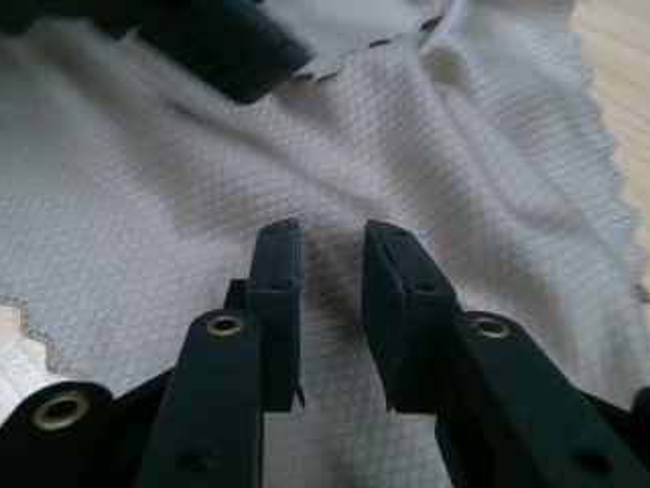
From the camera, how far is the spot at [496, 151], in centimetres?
14.1cm.

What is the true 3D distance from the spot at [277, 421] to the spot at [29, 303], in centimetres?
7.1cm.

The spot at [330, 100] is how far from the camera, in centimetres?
14.1cm.

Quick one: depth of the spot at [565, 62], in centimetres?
16.4cm.

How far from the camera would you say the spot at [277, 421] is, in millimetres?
103mm.

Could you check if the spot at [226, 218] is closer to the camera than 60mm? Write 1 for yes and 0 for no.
0

